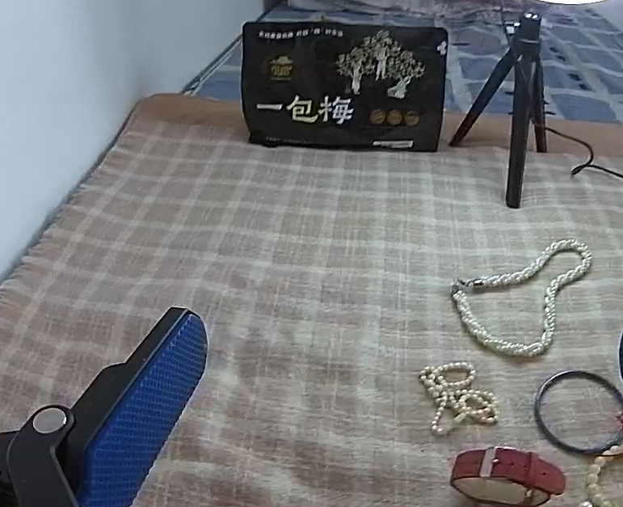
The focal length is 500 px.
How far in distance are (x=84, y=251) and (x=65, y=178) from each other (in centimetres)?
12.5

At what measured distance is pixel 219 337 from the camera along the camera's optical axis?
1.215 feet

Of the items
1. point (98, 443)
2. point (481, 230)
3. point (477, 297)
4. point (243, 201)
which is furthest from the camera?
point (243, 201)

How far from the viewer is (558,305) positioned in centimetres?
38.0

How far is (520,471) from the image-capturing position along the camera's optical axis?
22.7cm

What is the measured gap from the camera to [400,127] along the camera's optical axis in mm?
554

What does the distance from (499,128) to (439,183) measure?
0.572ft

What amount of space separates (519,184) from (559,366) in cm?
22.9

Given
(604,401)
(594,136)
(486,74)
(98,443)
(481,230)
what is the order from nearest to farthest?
(98,443) → (604,401) → (481,230) → (594,136) → (486,74)

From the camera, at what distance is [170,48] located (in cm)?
71.8

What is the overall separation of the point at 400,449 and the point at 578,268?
236 millimetres

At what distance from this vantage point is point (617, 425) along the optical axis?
0.285 m

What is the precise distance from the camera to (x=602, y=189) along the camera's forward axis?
1.637ft

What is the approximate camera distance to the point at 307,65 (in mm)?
533

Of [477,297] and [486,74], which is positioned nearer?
[477,297]

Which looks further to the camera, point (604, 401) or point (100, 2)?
point (100, 2)

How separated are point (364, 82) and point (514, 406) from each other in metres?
0.382

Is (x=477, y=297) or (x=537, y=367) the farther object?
(x=477, y=297)

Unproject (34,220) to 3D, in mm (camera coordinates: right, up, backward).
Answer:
(-293, 22, -465)

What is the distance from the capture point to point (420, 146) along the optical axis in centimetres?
56.6

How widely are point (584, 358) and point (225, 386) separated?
264 millimetres

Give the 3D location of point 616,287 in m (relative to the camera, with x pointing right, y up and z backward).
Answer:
(0.267, -0.039, -0.384)

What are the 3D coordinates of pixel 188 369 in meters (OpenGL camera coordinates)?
(-0.028, -0.027, -0.110)
